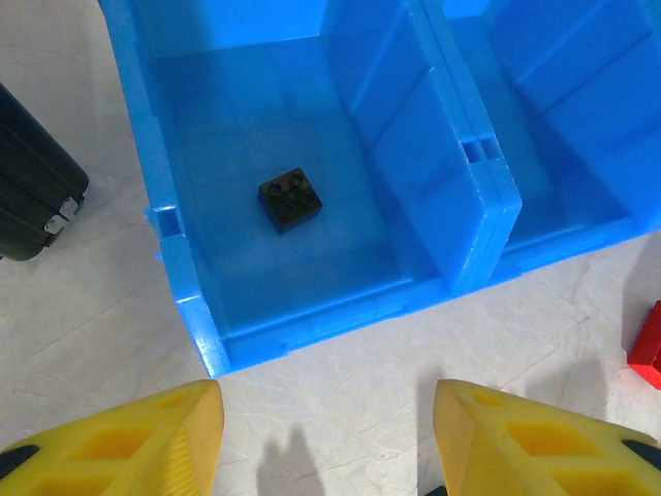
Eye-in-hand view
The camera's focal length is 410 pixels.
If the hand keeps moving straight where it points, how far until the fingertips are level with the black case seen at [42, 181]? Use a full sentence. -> Measured along the approach axis, the fingertips are short of the black case by 5.1 in.
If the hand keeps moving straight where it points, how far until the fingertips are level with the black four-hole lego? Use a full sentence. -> Measured along the approach axis, the fingertips are short of the black four-hole lego by 7.3 in.
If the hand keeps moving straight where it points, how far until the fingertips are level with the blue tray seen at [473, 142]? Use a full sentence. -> Measured along the approach axis, the fingertips are short of the blue tray by 5.1 in.
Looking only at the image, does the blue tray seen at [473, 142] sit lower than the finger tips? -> No.
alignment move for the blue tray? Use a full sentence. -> The in-plane displacement between the gripper axis and the blue tray amounts to 2.8 in right and 1.3 in up.
